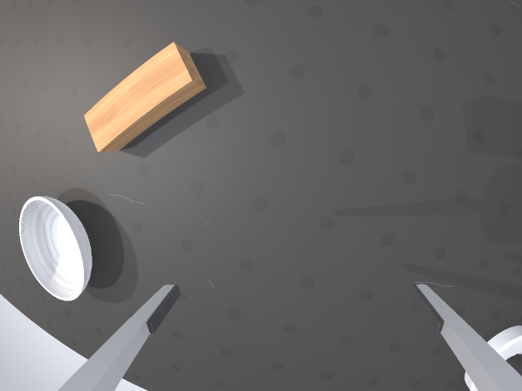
Pointing the TCP at the block means moving it in the image up.
To center on the block, the arm must translate left.
The arm's lateral step to align the jaws with the bowl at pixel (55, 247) is 23 cm to the left.
